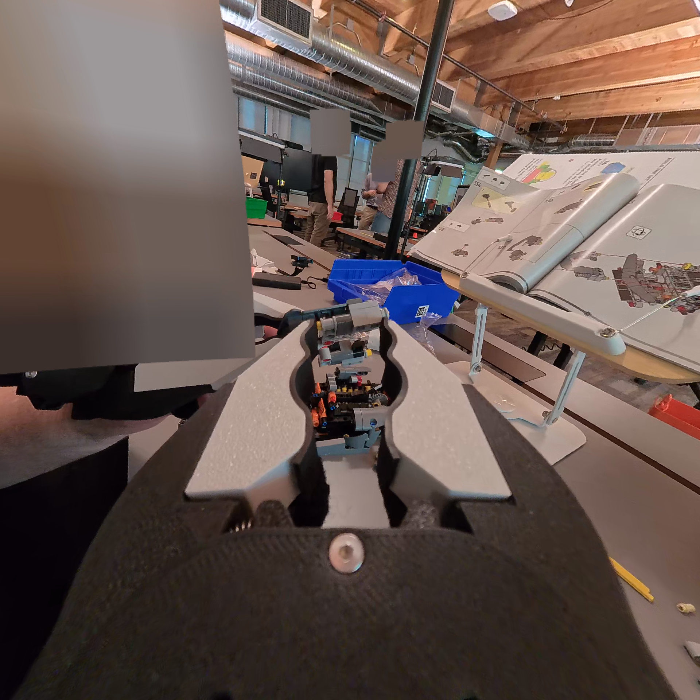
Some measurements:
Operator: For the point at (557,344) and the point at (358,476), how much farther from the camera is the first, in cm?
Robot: 251.9 centimeters.
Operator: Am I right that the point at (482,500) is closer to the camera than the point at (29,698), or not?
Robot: Nope.
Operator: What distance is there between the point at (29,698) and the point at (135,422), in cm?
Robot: 18.7 centimeters.
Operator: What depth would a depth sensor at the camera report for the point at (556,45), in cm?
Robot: 380.9 centimeters.
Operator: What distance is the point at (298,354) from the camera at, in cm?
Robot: 10.5 centimeters.
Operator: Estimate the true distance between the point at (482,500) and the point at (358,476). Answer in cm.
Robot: 26.1 centimeters.
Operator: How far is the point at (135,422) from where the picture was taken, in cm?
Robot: 19.5 centimeters.
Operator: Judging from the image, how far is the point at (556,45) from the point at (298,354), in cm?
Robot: 604.8 centimeters.
